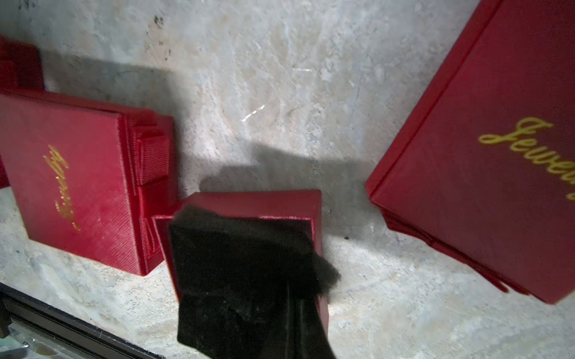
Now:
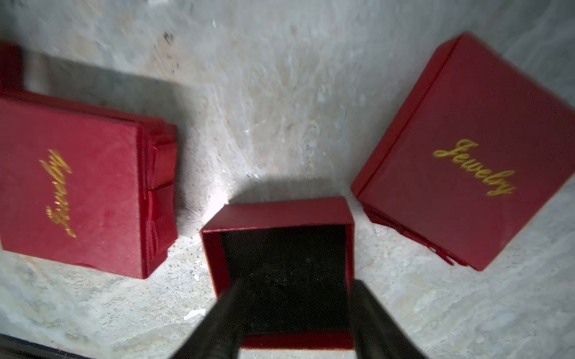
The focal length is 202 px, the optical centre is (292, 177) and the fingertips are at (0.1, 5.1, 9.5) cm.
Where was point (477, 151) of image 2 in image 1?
[550, 135]
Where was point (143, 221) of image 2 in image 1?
[135, 218]
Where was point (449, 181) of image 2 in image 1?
[503, 179]
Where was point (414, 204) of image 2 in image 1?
[450, 208]
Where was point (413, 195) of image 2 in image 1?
[448, 196]
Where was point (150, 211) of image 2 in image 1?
[141, 208]
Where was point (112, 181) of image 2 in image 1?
[103, 176]
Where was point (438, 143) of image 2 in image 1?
[484, 126]
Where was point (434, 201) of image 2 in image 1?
[480, 205]
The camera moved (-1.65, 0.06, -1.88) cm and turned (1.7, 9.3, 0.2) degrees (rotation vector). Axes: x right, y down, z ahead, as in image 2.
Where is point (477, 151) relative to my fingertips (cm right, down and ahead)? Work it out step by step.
In image 1: (550, 135)
Lens distortion: small
Corrected for the turn = (550, 135) rotated by (-1.7, -9.3, -0.2) degrees = (477, 147)
Shift in y = 147 − 151 = -4 px, too small to triangulate
Depth by eye ≈ 10.0 cm
Right of the camera = (x − centre x) × depth / focal length = (477 − 292) × 10.0 / 202 = 9.2 cm
Down from the camera = (y − centre y) × depth / focal length = (151 − 177) × 10.0 / 202 = -1.3 cm
Offset = (right, down, depth) − fingertips = (9.2, -1.3, 10.0) − (0.1, 5.1, 9.5) = (9.1, -6.4, 0.5) cm
Between the fingers? no
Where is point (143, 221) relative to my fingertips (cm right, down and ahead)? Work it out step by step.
In image 1: (135, 218)
Lens distortion: small
Corrected for the turn = (135, 218) rotated by (-1.7, -9.3, -0.2) degrees = (73, 232)
Shift in x = 73 − 143 = -70 px
Pixels from centre = 73 − 292 = -219 px
Depth = (focal length × move right − pixels from centre × move ahead) / shift = (202 × (-1.65) − (-219) × (-1.88)) / (-70) = (-333.3 − 411.72) / (-70) = -745.02 / (-70) = 10.6 cm
Right of the camera = (x − centre x) × depth / focal length = (143 − 292) × 10.6 / 202 = -7.8 cm
Down from the camera = (y − centre y) × depth / focal length = (221 − 177) × 10.6 / 202 = 2.3 cm
Offset = (right, down, depth) − fingertips = (-7.8, 2.3, 10.6) − (0.1, 5.1, 9.5) = (-7.9, -2.8, 1.1) cm
Between the fingers? no
